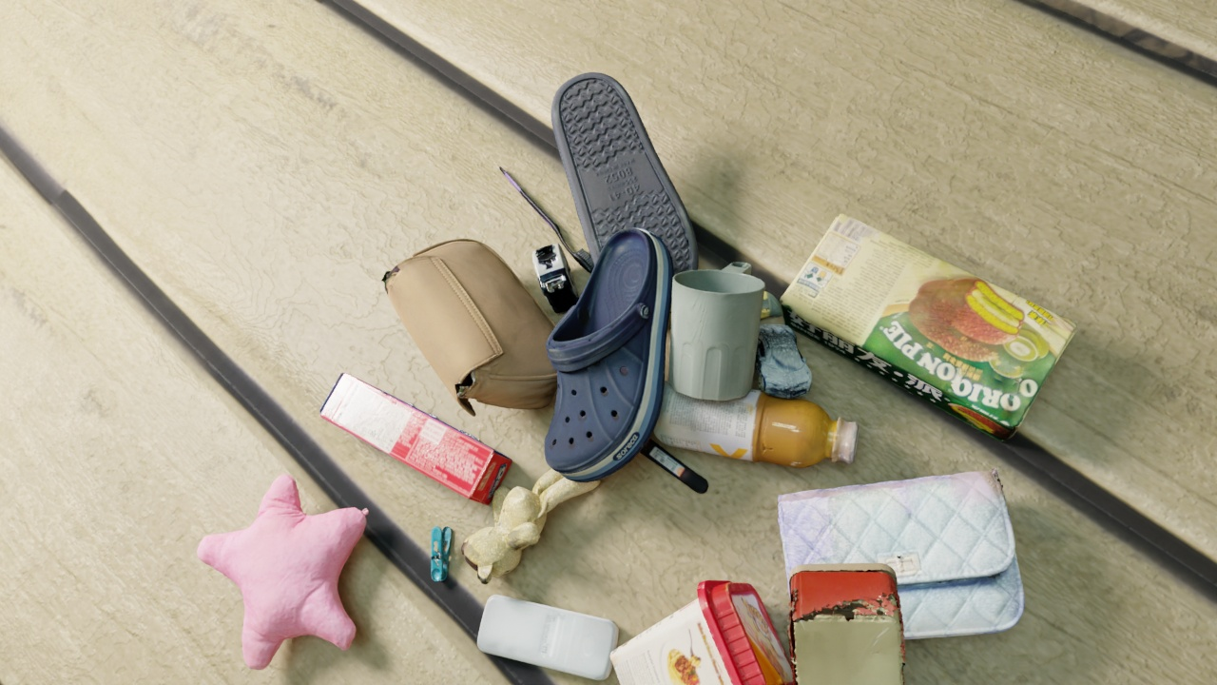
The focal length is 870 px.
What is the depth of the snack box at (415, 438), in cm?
91.8
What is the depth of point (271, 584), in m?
0.85
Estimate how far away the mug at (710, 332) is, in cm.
82.4
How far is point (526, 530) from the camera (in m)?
0.83
